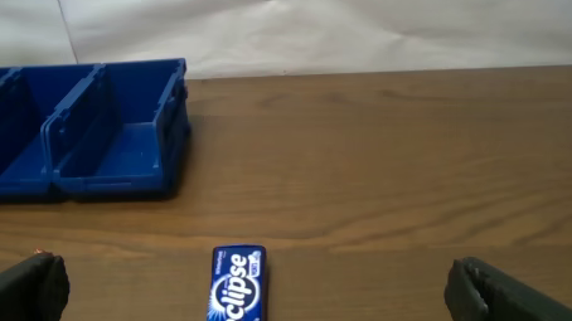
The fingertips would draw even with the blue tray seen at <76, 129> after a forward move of 27.0 centimetres.
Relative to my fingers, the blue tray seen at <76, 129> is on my left.
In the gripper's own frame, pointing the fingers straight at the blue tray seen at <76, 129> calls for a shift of 18.0 centimetres left and 11.1 centimetres down.
